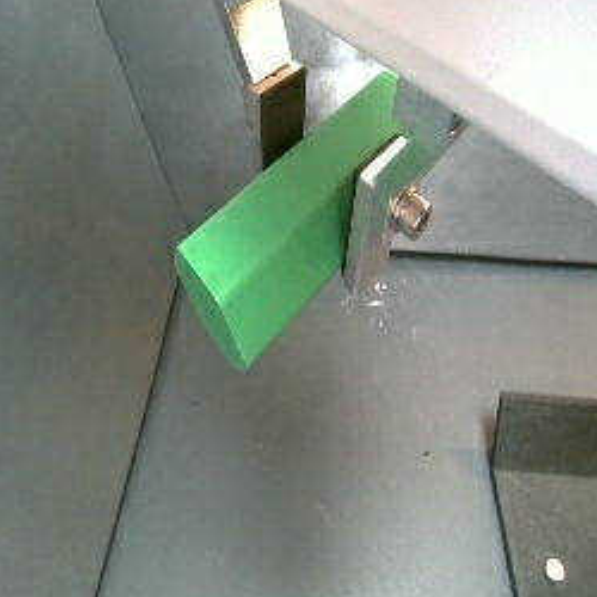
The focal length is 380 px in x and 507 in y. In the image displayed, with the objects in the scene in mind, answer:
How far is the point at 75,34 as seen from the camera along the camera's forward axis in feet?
0.988

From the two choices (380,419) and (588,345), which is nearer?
(380,419)

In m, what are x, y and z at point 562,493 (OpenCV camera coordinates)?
(0.174, 0.096, 0.245)

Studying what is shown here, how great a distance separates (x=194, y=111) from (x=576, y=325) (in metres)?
0.360

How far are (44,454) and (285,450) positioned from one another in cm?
14.8

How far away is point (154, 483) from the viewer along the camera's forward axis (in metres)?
0.252

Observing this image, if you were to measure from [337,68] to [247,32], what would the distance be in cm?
21.9

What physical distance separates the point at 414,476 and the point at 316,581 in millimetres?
84

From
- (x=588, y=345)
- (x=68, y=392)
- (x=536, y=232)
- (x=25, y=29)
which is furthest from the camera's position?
(x=536, y=232)

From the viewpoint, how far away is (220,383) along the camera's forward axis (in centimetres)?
28.8

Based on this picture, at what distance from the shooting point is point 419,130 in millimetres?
108

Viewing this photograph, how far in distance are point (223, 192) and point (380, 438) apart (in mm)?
210

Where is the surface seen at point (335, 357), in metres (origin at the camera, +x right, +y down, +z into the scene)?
(0.030, 0.035, 0.300)

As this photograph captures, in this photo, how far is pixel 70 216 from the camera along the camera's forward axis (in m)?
0.259

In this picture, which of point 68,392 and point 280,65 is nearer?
point 280,65

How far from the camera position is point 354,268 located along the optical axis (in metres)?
0.140

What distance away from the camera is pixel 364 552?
234 mm

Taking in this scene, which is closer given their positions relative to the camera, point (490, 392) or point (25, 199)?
point (25, 199)

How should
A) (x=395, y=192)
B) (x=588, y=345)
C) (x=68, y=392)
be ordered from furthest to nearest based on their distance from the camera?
(x=588, y=345), (x=68, y=392), (x=395, y=192)

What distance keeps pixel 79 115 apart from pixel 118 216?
0.064 meters

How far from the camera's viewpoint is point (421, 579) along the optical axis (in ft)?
0.746

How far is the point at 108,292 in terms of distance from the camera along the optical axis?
10.57 inches

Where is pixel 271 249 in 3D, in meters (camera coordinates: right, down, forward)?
(-0.009, -0.012, 0.125)
